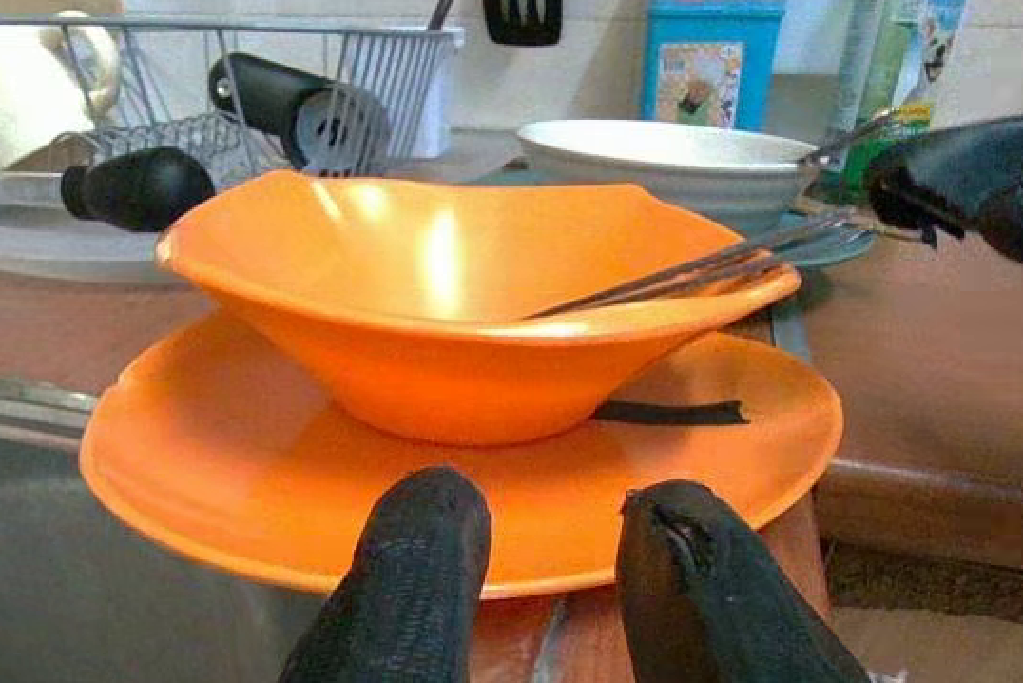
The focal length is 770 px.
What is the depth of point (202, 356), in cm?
26.0
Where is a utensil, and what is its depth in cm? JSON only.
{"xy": [521, 29], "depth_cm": 72.6}
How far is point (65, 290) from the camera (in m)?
0.392
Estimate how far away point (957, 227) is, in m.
0.207
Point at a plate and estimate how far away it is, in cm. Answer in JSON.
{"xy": [217, 448], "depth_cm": 21.1}
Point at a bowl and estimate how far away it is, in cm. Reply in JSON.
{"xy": [394, 286], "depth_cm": 29.7}
